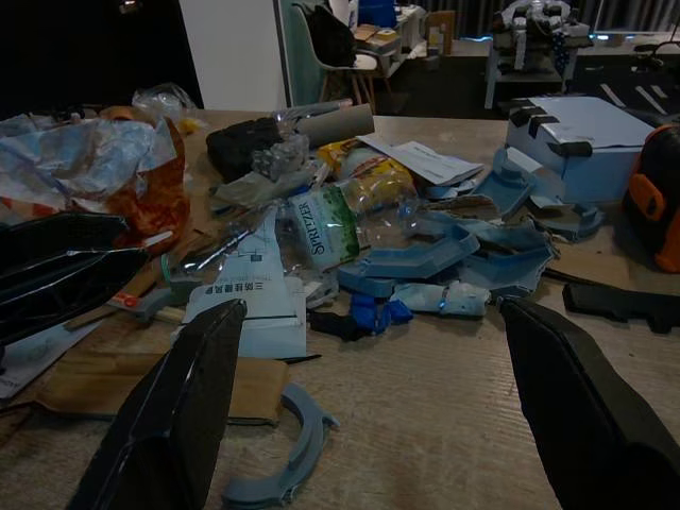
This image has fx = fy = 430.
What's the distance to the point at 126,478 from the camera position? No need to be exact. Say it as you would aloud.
Sixty millimetres.

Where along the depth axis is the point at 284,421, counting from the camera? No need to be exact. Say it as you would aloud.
Two hundred twenty-nine millimetres.

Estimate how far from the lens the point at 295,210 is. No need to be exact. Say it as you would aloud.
Three hundred eighteen millimetres.

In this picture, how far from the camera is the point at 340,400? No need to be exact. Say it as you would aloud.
Two hundred thirty-seven millimetres.

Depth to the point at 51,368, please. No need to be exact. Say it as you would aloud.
Two hundred seventy millimetres.

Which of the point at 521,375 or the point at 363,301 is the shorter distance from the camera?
The point at 521,375.

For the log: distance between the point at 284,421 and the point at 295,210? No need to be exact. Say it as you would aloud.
One hundred fifty millimetres.

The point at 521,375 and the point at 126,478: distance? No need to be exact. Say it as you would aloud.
Seventy-seven millimetres.

